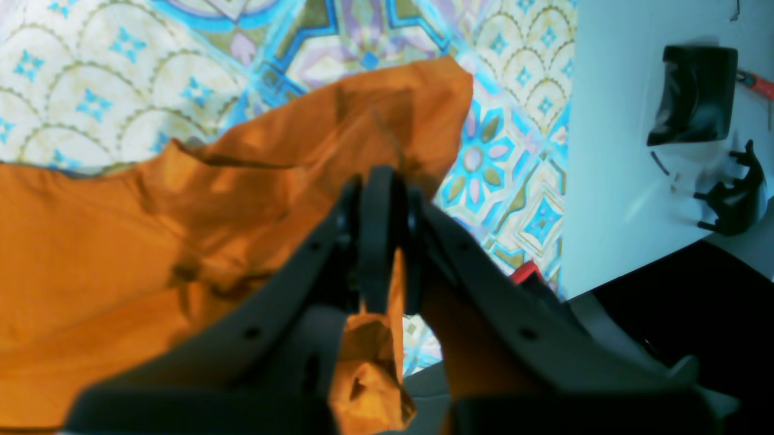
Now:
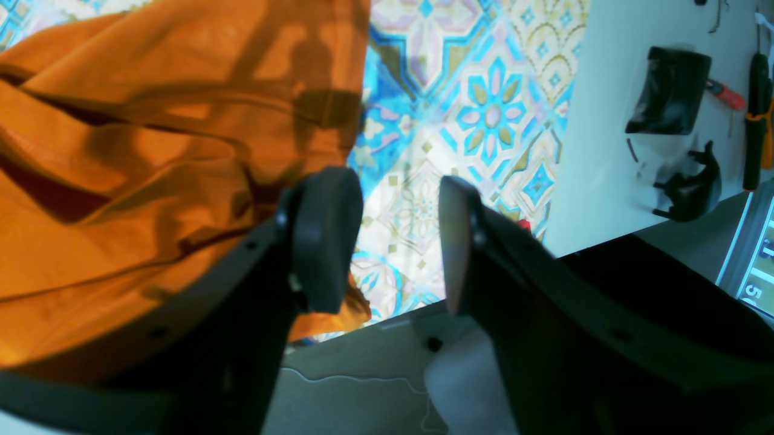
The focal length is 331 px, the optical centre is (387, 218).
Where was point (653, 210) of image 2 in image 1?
[698, 223]
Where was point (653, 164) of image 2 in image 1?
[690, 173]
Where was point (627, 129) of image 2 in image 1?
[650, 142]
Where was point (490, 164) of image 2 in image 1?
[478, 210]
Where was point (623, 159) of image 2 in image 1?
[651, 174]
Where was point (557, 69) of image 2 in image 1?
[546, 93]
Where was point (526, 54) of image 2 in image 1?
[504, 85]
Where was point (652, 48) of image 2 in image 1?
[666, 48]
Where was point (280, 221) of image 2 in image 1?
on the gripper
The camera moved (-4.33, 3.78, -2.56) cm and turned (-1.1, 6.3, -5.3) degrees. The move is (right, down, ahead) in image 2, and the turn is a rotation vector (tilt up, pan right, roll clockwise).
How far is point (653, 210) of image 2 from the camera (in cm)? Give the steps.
In image 1: (698, 223)
Lens distortion: small
With the camera's turn undone = (698, 223) rotated by (1.1, -6.3, 5.3) degrees = (634, 241)
Parallax in y = 241 − 210 = 31 px
Pixels from centre = 241 − 218 = 23 px
Depth = (focal length × move down − pixels from centre × move ahead) ÷ parallax = (331 × 3.78 − 23 × (-2.56)) ÷ 31 = (1251.18 − (-58.88)) ÷ 31 = 1310.06 ÷ 31 = 42.3 cm
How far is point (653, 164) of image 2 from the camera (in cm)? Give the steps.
In image 1: (690, 173)
Lens distortion: small
With the camera's turn undone = (690, 173) rotated by (1.1, -6.3, 5.3) degrees = (632, 195)
Parallax in y = 195 − 164 = 31 px
Pixels from centre = 195 − 218 = -23 px
Depth = (focal length × move down − pixels from centre × move ahead) ÷ parallax = (331 × 3.78 − (-23) × (-2.56)) ÷ 31 = (1251.18 − 58.88) ÷ 31 = 1192.3 ÷ 31 = 38.5 cm
